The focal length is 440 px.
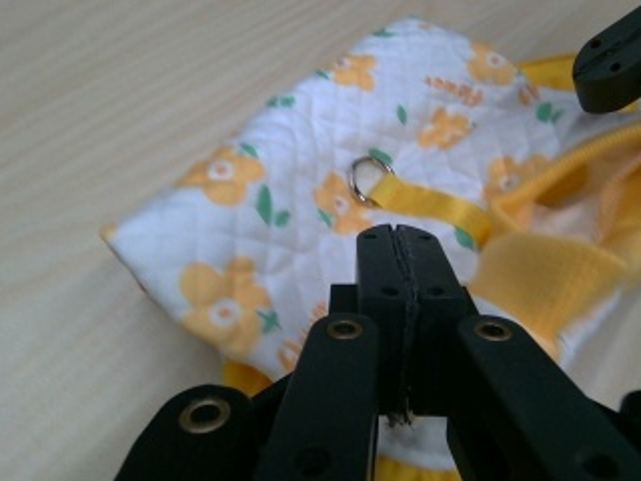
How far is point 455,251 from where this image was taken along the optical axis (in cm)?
17.0

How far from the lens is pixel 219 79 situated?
0.737 feet

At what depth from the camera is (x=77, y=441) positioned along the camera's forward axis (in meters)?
0.143

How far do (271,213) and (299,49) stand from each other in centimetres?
13.8

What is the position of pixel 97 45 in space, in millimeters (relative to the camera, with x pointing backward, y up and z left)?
(-226, 98, 111)

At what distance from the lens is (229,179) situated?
0.467 feet

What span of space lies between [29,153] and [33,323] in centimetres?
7.6

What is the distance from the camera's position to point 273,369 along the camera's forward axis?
0.110m

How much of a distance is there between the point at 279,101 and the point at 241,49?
82 millimetres

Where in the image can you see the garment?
[251, 211]

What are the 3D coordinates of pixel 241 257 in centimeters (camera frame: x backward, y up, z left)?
(-13.6, -0.5, 2.4)

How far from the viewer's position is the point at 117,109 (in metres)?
0.208

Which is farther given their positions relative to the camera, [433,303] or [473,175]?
[473,175]

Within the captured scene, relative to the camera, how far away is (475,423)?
66 mm

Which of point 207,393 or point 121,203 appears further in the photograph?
point 121,203

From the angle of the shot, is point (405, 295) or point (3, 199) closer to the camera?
point (405, 295)

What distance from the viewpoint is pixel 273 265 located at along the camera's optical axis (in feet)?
0.441

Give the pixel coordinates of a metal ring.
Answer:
(363, 177)

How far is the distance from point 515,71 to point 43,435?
243mm
